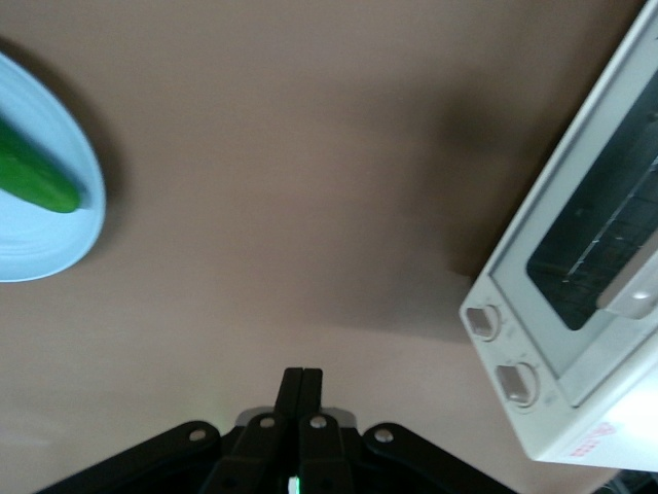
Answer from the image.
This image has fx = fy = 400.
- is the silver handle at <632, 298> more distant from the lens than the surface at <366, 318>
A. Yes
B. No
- B.
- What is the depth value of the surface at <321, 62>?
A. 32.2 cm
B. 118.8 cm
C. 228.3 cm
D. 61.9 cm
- A.
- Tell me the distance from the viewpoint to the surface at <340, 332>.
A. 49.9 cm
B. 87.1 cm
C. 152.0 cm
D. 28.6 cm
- A.
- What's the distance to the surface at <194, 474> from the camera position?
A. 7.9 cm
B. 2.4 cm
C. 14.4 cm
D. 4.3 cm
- A.
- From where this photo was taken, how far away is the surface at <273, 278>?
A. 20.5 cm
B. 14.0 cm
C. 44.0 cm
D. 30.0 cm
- C.
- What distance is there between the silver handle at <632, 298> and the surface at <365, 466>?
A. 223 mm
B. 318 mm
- A.
